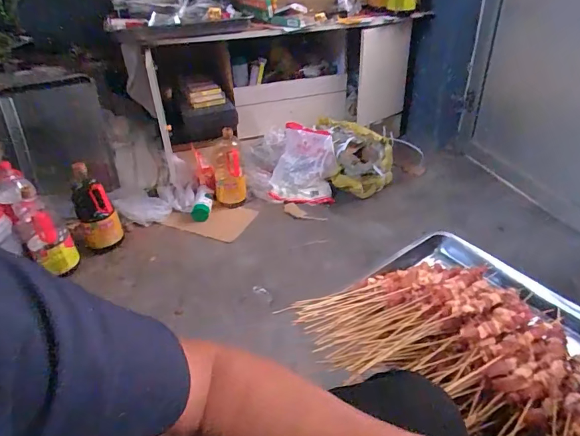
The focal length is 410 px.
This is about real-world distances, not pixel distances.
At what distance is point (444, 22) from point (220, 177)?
105.0cm

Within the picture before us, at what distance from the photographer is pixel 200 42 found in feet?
4.46

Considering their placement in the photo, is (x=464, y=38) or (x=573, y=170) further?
(x=464, y=38)

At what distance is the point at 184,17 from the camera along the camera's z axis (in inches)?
50.09

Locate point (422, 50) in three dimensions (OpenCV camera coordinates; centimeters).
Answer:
(53.9, -68.4, 163.4)

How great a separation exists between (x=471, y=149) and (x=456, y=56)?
376mm

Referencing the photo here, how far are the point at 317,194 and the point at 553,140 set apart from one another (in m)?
0.84

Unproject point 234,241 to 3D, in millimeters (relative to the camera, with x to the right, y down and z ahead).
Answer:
(-179, 72, 1327)

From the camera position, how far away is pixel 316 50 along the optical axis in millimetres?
1497

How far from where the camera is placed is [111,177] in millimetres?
1490

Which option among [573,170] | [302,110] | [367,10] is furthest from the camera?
[302,110]

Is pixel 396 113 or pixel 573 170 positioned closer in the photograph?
pixel 573 170

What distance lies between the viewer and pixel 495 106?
1576mm

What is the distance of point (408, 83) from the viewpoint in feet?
5.56

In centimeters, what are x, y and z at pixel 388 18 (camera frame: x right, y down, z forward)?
(36.2, -73.4, 147.0)

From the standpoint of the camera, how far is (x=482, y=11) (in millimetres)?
1435

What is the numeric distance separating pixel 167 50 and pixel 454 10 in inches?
42.28

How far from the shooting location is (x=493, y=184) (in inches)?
60.48

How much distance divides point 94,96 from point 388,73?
3.627 feet

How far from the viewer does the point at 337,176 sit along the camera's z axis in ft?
4.83

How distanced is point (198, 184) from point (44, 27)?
2.327 ft

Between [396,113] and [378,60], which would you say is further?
[396,113]

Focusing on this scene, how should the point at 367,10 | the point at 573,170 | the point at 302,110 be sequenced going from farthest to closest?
1. the point at 302,110
2. the point at 367,10
3. the point at 573,170
